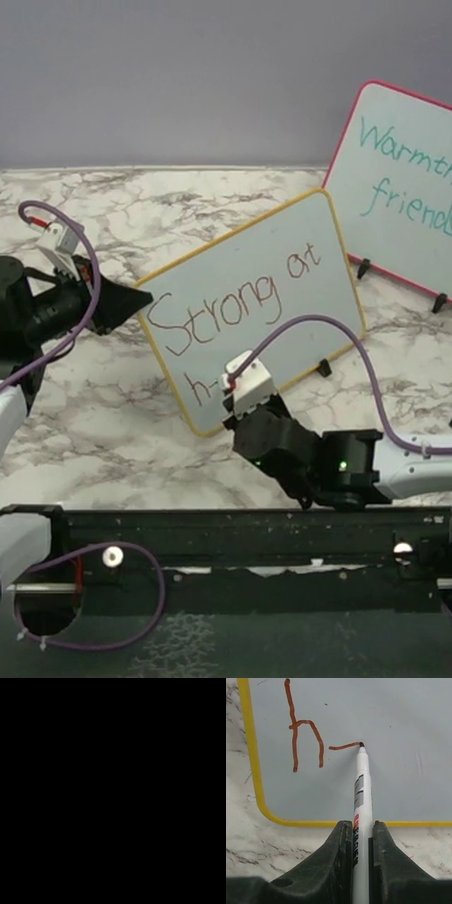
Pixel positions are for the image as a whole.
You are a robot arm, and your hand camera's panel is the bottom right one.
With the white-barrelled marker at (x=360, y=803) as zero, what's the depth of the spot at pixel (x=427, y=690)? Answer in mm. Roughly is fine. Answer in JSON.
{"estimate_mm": 27}

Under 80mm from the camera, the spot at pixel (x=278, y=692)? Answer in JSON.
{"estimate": false}

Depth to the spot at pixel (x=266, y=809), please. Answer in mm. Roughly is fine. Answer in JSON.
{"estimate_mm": 232}

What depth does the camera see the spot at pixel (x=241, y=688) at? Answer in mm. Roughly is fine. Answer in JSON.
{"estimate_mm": 175}

